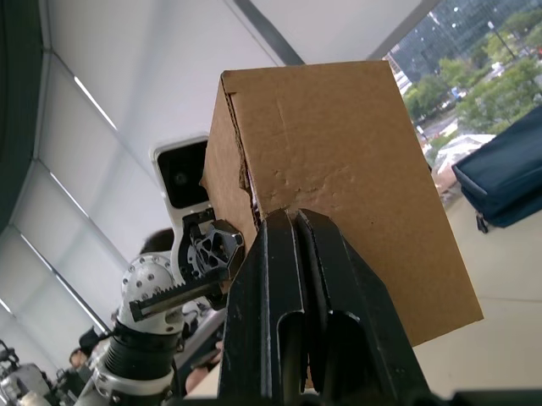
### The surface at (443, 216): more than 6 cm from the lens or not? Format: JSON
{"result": true}

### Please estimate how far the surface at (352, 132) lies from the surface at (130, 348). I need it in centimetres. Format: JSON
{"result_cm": 25.8}

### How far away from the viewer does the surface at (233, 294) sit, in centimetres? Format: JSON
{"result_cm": 6.5}

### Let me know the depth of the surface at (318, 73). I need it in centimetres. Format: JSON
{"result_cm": 11.5}

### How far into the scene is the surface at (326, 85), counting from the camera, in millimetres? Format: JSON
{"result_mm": 115}

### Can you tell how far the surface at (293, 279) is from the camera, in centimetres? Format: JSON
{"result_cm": 6.5}

